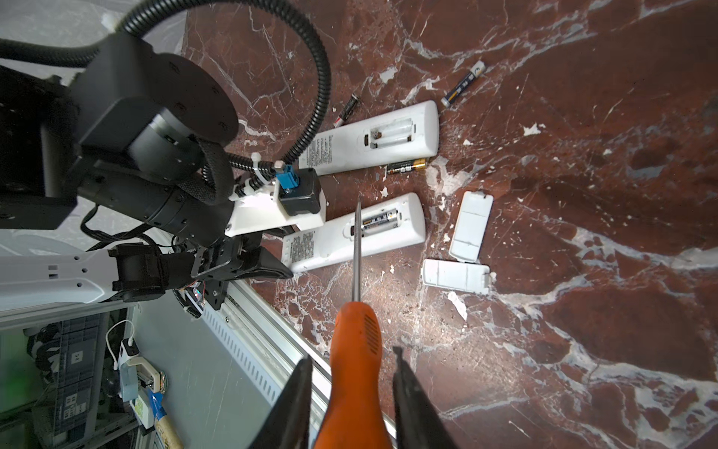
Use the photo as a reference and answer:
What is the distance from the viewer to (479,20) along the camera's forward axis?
0.235 m

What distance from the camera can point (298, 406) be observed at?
0.071 metres

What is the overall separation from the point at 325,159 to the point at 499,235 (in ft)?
0.668

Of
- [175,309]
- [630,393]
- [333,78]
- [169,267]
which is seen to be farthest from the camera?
[175,309]

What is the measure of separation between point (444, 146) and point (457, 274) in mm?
119

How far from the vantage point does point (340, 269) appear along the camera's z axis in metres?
0.324

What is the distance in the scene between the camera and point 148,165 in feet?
0.551

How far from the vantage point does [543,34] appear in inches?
8.22

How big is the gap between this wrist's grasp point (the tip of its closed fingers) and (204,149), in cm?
15.2

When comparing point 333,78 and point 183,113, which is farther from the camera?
point 333,78

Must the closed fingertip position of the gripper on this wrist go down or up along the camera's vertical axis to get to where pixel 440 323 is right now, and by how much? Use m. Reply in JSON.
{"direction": "down", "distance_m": 0.041}

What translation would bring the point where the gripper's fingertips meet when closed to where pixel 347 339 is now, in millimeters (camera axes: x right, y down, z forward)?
(0, -11, 1)

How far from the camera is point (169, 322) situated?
0.593 meters

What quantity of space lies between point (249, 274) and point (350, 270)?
0.117 m

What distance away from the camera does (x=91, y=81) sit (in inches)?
5.55

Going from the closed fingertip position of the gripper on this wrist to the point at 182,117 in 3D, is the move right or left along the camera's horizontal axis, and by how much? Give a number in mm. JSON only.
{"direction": "left", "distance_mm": 98}

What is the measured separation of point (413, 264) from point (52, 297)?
0.437 m

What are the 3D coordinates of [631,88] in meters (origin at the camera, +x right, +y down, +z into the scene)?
(0.202, -0.093, 0.182)

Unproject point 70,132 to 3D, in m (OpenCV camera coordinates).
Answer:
(-0.168, -0.053, 0.152)

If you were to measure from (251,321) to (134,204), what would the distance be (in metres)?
0.284

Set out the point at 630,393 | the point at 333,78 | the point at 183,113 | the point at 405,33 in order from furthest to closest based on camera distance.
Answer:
the point at 333,78
the point at 405,33
the point at 630,393
the point at 183,113

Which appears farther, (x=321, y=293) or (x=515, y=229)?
(x=321, y=293)

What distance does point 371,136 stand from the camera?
0.915ft

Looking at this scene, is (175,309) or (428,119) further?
(175,309)

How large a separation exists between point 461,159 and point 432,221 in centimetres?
6.2

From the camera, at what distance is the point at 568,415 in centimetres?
20.1

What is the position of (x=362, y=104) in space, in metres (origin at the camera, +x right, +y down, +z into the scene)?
(0.015, -0.138, 0.306)
